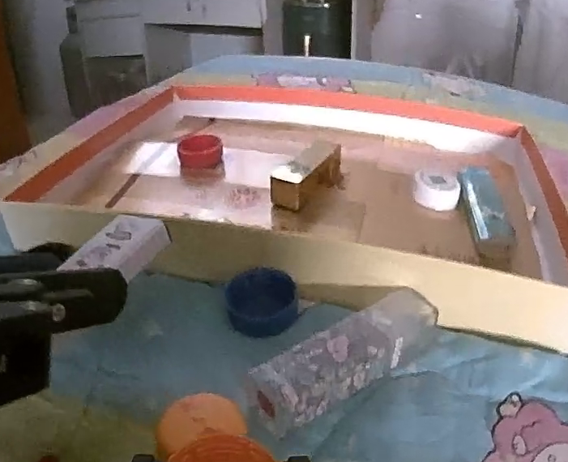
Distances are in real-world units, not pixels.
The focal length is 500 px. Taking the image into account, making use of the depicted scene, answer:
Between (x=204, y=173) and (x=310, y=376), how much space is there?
0.195 meters

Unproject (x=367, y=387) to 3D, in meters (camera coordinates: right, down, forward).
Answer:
(0.032, 0.056, 0.176)

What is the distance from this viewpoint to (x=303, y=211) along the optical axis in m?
0.285

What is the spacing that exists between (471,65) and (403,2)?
73.8cm

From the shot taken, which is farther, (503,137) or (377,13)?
(377,13)

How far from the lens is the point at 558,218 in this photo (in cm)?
25.2

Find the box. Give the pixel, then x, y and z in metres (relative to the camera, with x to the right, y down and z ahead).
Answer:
(125, 240), at (-0.059, 0.002, 0.182)

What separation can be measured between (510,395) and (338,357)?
7.3 cm

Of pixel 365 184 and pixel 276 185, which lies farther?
pixel 365 184

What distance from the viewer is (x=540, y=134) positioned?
1.535 ft

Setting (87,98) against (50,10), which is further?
(50,10)

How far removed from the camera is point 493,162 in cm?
36.1

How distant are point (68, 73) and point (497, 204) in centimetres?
241.0

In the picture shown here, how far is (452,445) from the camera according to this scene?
154 mm

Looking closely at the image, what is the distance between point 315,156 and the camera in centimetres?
30.2

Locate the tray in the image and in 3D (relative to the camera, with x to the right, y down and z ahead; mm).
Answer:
(315,256), at (13, 10, 209)

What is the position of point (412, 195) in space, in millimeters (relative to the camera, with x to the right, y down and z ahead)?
(78, -24, 301)

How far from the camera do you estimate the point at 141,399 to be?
0.170 m

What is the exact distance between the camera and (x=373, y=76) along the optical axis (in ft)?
1.984
